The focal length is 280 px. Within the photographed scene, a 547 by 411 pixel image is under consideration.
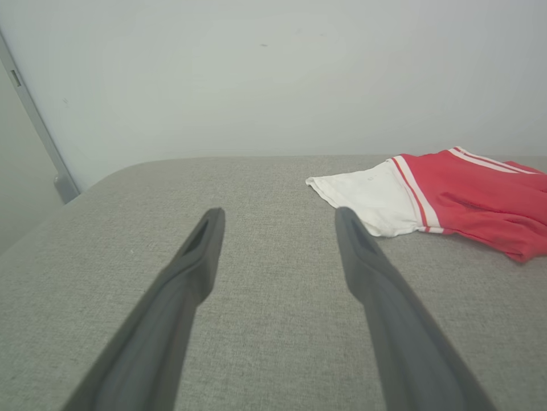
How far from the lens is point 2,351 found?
8.76 inches

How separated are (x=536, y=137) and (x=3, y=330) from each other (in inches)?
35.55

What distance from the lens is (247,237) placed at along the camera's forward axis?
289 millimetres

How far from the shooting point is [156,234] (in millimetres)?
313

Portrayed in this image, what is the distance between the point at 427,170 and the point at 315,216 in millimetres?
155

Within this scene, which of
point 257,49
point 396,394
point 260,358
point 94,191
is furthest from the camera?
point 257,49

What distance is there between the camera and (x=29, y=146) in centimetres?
71.7

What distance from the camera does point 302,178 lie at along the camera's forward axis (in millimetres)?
384

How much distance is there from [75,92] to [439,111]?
85.4 centimetres

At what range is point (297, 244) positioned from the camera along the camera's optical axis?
272 mm

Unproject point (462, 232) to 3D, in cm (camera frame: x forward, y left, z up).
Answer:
(23.8, -16.9, -2.4)

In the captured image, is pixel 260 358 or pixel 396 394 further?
pixel 260 358

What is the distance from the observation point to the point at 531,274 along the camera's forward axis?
0.688 feet

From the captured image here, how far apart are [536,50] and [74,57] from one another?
97.4 centimetres

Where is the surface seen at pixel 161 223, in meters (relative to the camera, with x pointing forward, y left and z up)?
(0.329, 0.130, -0.021)

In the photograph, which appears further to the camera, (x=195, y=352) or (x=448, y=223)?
(x=448, y=223)

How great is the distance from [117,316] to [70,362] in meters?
0.041

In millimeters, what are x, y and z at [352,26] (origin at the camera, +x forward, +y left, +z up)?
(506, -151, 342)

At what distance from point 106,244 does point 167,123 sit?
45.9 centimetres

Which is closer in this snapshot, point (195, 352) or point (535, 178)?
point (195, 352)

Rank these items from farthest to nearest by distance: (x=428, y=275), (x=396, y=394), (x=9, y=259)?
(x=9, y=259), (x=428, y=275), (x=396, y=394)

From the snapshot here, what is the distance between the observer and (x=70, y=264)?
0.294 m

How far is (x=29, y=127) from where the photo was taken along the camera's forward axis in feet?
2.342
